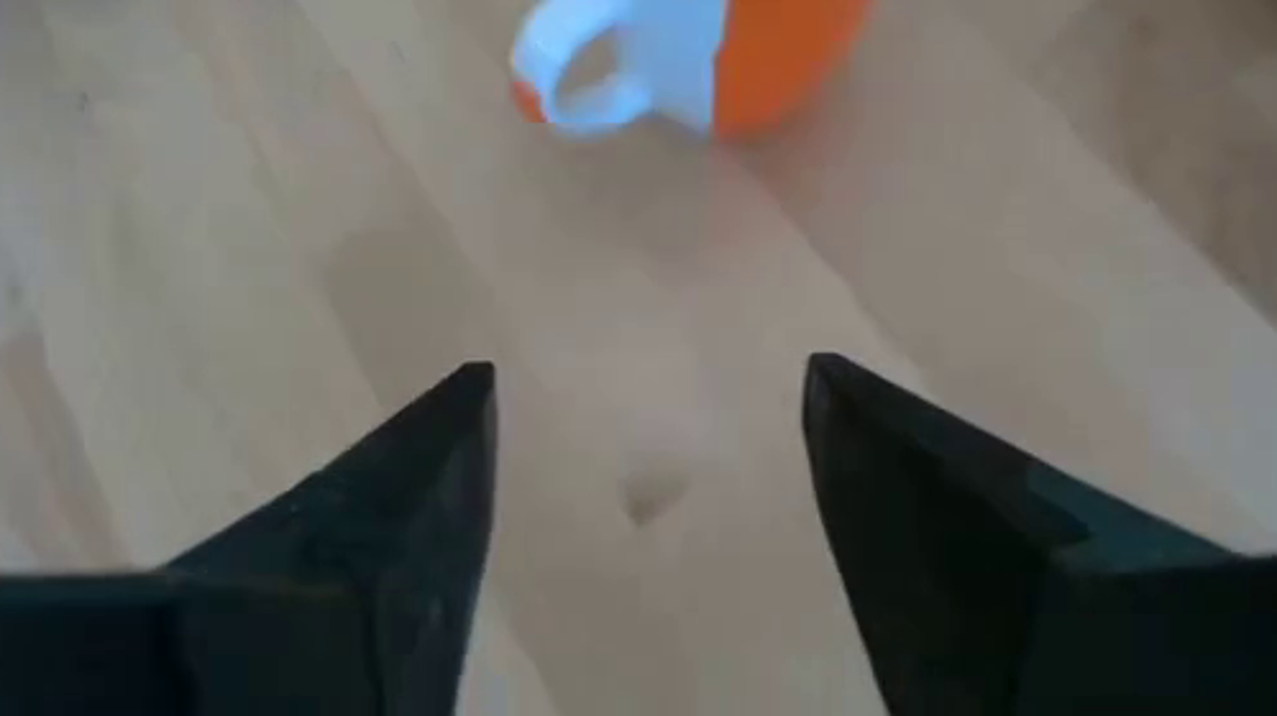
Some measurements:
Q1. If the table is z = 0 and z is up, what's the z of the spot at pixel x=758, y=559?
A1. 0.0 inches

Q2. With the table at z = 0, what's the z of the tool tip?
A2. 5.9 inches

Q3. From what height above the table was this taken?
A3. 10.2 inches

